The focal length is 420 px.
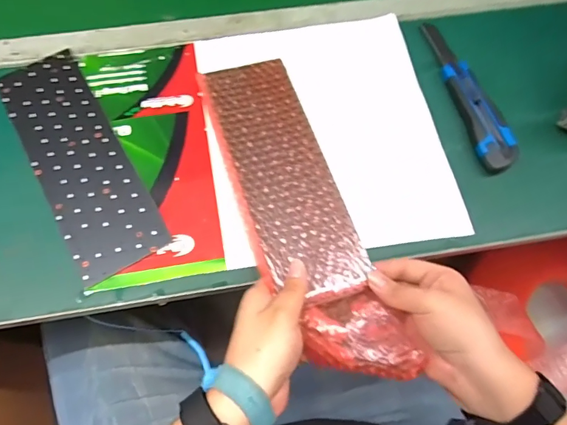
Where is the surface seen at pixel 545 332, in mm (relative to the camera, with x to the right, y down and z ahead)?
(735, 338, 1214)

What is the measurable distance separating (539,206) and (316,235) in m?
0.39

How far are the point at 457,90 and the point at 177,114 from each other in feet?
1.06

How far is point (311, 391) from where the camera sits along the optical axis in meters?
0.51

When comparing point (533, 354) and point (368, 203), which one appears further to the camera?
point (533, 354)

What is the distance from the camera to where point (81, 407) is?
0.49m

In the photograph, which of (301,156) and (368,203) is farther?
(368,203)

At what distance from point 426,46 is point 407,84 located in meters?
0.05

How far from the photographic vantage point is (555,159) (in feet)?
1.79

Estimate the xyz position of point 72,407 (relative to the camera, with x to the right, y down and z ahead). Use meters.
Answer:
(-0.255, 0.236, 0.496)

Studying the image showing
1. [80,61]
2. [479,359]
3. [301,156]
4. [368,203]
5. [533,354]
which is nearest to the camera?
[479,359]

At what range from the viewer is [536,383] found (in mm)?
326

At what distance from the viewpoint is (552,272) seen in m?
1.17

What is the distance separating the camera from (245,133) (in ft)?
1.44

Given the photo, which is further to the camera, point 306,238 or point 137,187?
point 137,187

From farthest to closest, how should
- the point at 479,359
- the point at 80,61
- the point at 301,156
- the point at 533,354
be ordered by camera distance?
the point at 533,354
the point at 80,61
the point at 301,156
the point at 479,359

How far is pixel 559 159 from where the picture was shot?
0.54m

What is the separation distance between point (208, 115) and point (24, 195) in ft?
0.69

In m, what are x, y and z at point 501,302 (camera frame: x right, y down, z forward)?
(0.514, 0.214, 1.018)

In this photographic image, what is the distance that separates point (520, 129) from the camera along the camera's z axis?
58.0cm

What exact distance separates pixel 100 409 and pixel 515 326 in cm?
96.9

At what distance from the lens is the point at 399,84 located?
529 mm

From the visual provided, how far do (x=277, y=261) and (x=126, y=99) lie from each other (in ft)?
0.86
